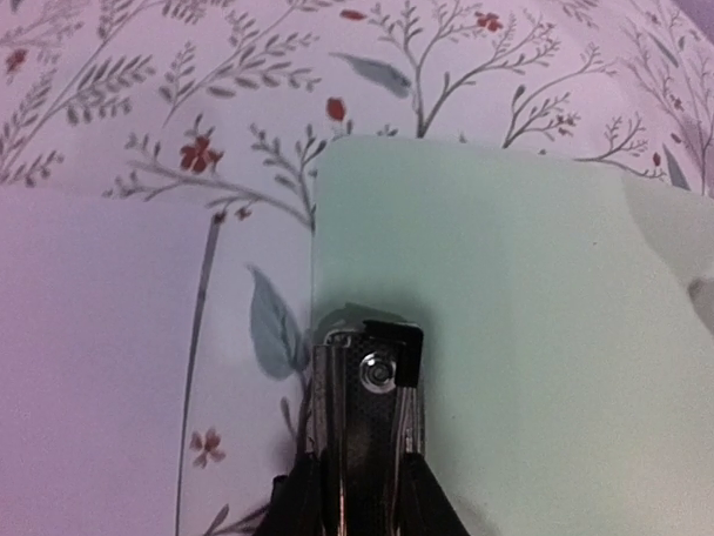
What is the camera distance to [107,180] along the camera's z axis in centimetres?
10.9

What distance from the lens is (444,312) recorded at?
115 millimetres

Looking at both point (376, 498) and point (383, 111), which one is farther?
point (383, 111)

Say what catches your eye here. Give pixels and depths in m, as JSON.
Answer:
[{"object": "files", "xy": [81, 364], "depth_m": 0.095}]

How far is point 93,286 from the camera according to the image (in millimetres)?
101

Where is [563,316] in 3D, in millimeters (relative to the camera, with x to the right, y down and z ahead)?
(69, 16, 121)

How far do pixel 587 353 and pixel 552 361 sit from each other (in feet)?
0.052

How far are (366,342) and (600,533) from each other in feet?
0.380

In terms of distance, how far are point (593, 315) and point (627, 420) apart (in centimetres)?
4.3

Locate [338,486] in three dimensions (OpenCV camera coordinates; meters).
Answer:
(-0.004, 0.053, 0.087)

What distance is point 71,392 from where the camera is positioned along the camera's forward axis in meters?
0.093

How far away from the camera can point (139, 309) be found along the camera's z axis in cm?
10.2

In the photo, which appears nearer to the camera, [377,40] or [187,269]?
[187,269]

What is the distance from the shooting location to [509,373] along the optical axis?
4.49 inches

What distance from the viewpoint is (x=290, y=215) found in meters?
0.116

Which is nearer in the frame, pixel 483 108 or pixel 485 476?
pixel 485 476

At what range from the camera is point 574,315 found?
0.122 m
